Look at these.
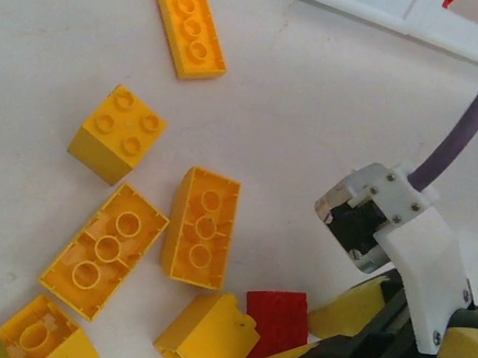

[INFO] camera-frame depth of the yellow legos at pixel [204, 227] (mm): 241
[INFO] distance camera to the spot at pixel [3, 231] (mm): 201
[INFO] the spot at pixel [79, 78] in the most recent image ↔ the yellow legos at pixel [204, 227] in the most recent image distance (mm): 110
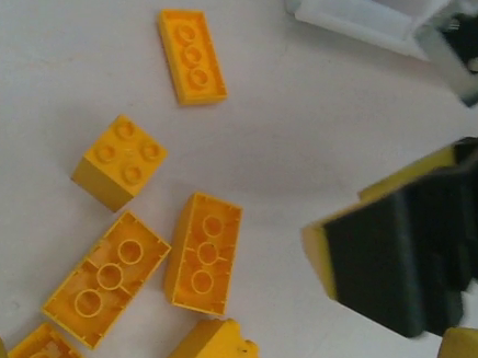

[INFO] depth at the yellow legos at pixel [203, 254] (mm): 241
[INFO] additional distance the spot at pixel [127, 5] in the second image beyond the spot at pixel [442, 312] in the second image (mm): 116
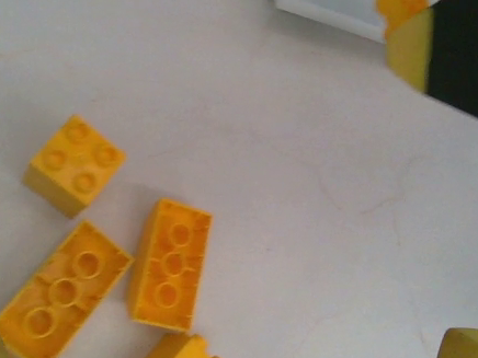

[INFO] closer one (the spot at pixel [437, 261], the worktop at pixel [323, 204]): worktop at pixel [323, 204]
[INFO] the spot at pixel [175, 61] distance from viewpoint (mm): 275
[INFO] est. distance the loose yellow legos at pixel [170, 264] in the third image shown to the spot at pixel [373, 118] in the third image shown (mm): 224
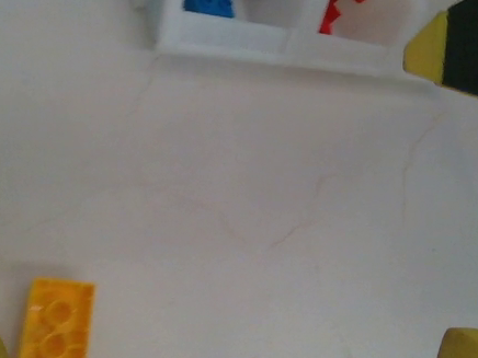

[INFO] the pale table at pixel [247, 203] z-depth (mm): 319
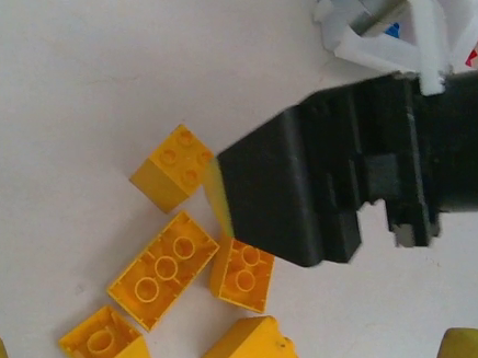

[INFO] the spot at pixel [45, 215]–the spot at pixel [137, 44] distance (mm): 135
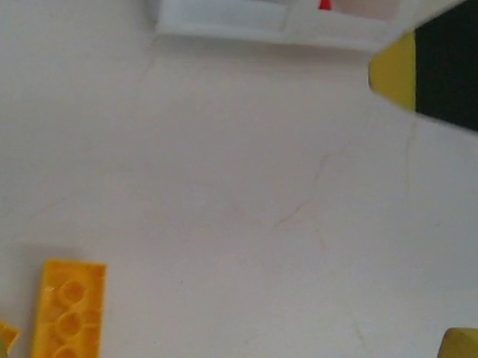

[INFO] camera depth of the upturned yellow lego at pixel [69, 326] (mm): 207
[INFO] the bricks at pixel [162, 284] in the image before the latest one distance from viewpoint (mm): 232
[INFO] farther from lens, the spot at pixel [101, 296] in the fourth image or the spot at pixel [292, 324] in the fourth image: spot at pixel [292, 324] in the fourth image
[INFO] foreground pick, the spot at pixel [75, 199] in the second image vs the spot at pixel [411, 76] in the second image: spot at pixel [75, 199] in the second image
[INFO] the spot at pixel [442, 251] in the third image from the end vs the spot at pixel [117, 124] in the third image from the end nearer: spot at pixel [117, 124] in the third image from the end
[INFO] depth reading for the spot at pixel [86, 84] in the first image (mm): 242
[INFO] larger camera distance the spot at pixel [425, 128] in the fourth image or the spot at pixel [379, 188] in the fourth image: spot at pixel [425, 128] in the fourth image
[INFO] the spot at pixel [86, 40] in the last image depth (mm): 283
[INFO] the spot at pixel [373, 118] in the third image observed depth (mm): 364
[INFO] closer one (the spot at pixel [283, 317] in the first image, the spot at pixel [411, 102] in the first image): spot at pixel [283, 317] in the first image
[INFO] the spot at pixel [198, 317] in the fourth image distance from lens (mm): 269
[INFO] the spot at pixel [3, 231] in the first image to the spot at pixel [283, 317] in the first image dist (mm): 157
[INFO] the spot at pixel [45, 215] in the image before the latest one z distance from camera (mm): 229
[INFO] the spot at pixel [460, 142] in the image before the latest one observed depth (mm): 154
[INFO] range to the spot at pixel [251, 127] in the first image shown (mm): 297
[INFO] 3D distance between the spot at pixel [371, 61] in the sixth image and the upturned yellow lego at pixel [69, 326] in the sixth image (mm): 195
